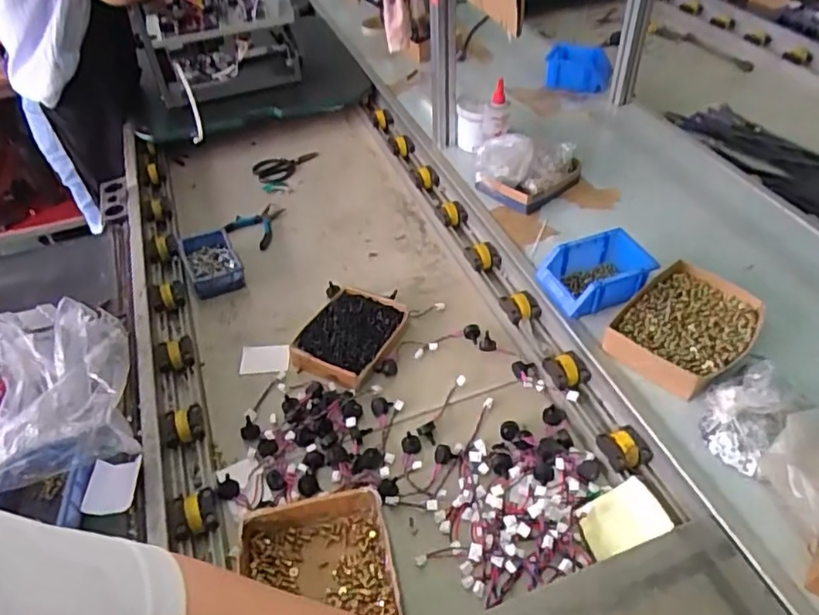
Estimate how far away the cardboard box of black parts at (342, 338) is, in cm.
101.0
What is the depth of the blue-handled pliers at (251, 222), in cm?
125.3
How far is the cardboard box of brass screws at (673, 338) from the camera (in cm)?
89.1
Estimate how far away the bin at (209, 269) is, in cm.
114.3
